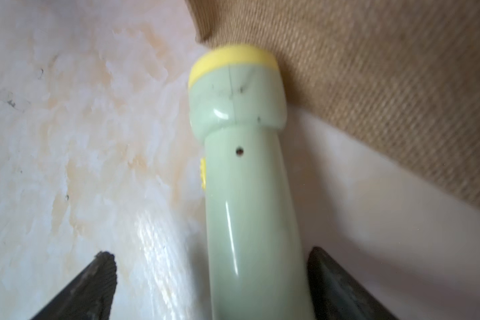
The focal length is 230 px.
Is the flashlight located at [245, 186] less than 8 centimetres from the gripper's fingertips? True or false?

True.

